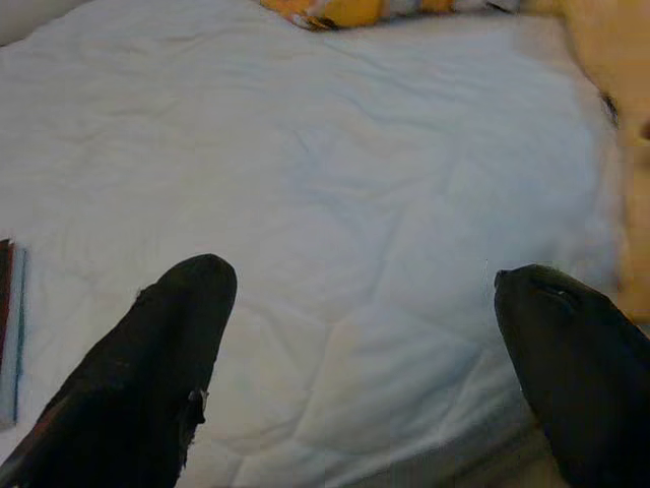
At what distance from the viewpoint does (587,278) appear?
0.301 m

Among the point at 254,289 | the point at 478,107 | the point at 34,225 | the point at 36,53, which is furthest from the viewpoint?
the point at 36,53

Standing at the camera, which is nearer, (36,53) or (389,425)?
(389,425)

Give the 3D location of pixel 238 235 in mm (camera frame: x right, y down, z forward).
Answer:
(-81, -11, 368)

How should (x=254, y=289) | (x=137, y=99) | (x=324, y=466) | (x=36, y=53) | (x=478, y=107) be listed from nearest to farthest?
(x=324, y=466), (x=254, y=289), (x=478, y=107), (x=137, y=99), (x=36, y=53)

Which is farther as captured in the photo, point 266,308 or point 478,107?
point 478,107

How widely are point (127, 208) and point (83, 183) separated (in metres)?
0.100

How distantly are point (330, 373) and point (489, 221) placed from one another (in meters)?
0.163

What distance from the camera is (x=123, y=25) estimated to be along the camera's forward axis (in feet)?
2.622

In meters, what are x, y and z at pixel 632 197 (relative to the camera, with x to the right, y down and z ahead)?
(0.225, -0.038, 0.311)

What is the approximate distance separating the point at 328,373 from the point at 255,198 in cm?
18.1

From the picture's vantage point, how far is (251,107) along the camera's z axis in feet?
1.593

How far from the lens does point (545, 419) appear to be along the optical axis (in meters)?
0.078

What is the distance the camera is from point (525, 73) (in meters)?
0.395

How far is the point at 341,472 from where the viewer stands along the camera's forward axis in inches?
11.22

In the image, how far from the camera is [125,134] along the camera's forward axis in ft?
1.731

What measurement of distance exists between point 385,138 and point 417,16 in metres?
0.217

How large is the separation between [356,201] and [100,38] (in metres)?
0.738

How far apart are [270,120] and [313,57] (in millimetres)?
118

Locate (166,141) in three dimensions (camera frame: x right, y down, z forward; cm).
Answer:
(-19.5, -12.5, 49.2)

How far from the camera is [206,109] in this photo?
51.2 centimetres

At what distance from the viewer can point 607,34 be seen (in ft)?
1.165

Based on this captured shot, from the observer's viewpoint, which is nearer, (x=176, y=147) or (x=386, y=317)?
(x=386, y=317)
